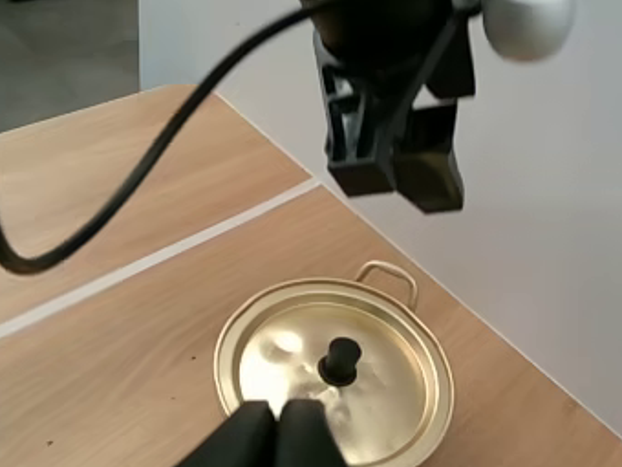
- If I'm looking through this camera, how far away is the spot at x=580, y=246, in centimeters? Round it.
= 54
- If I'm looking through this camera, how far away is the spot at x=321, y=449, in centimeters? Round it.
= 10
- If I'm looking through this camera, how far away is the spot at x=165, y=427, in centimeters? Round it.
= 52
- If I'm looking through this camera, how far away is the spot at x=302, y=447, in centimeters? Round it.
= 10
- If I'm looking through this camera, how far away is the spot at x=147, y=123, in centimeters? Round it.
= 77
- If I'm looking through this camera, how far away is the spot at x=203, y=337, in centimeters? Round it.
= 59
- Estimate the distance between the camera and the spot at x=17, y=453. [centimeters] Round it.
= 49
